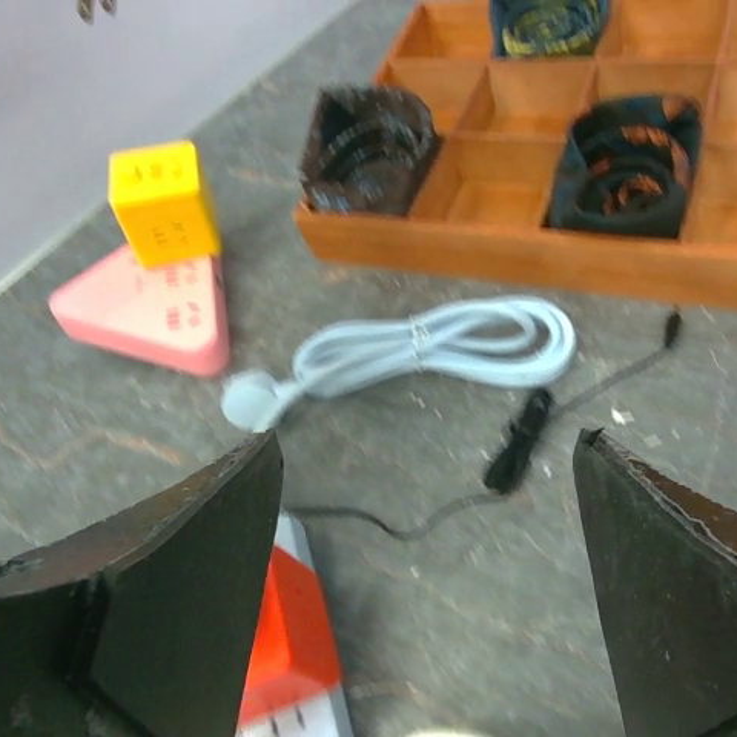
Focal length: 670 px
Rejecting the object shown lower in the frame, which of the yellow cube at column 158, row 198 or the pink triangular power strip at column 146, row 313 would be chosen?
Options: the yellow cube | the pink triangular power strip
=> the yellow cube
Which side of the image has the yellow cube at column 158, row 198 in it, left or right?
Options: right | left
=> left
